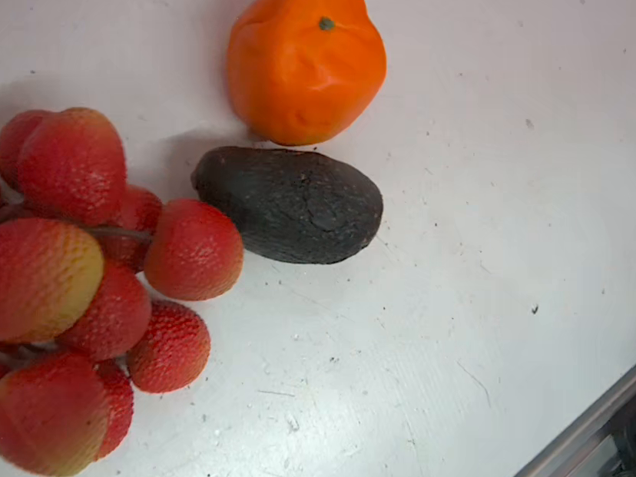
A person facing toward the camera: which side of the red grapes located at [23, 293] is the dark avocado on for them, left or right? Answer: left
Is it wrong to say that the dark avocado sits right of the red grapes located at [23, 293] from the camera's point of view? Answer: no
Sorting by position in the frame with the highest in the image listed first, which of the dark avocado or the red grapes located at [23, 293] comes first? Answer: the dark avocado
In 'the red grapes located at [23, 293] is ___ the camera than the dark avocado', which phrase, closer to or farther from, would make the sentence right? Answer: closer to
